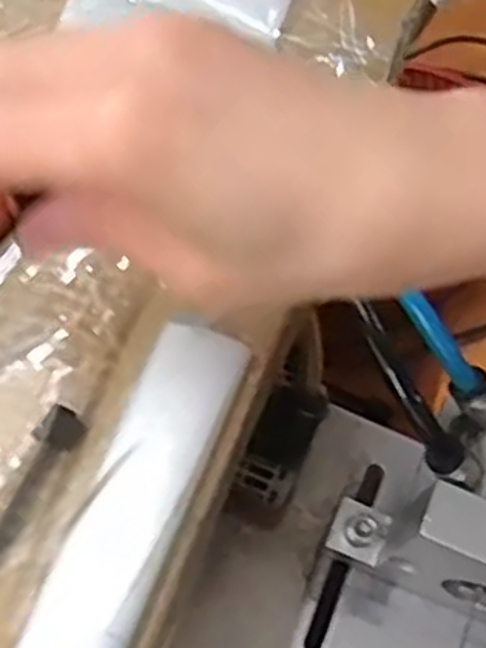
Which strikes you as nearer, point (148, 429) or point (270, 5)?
point (148, 429)

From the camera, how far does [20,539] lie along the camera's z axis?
268 millimetres

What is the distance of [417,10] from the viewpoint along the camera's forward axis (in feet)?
1.150

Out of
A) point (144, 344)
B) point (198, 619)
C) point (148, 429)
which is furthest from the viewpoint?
point (198, 619)

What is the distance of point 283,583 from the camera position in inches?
13.26

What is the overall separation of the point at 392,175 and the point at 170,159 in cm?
4.9

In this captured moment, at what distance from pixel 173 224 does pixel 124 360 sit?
0.098 metres

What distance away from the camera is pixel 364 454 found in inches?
14.19

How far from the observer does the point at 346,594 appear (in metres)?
0.340

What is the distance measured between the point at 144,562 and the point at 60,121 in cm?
11.8

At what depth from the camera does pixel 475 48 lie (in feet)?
1.663

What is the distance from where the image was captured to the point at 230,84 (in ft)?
0.635

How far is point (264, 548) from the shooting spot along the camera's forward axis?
0.342 m

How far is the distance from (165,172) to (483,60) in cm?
36.9

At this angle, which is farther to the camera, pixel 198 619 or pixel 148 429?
pixel 198 619

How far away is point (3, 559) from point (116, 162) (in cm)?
13.1

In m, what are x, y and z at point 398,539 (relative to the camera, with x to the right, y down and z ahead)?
(0.058, 0.080, 0.336)

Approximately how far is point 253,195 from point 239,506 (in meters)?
0.179

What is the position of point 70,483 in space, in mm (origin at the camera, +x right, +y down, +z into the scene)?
(-49, 46, 271)

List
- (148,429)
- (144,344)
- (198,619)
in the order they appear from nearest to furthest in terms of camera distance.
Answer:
(148,429)
(144,344)
(198,619)

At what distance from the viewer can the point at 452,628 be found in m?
0.334

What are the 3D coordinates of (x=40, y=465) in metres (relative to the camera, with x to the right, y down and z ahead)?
(-0.058, 0.042, 0.277)

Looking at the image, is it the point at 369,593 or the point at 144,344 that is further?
the point at 369,593
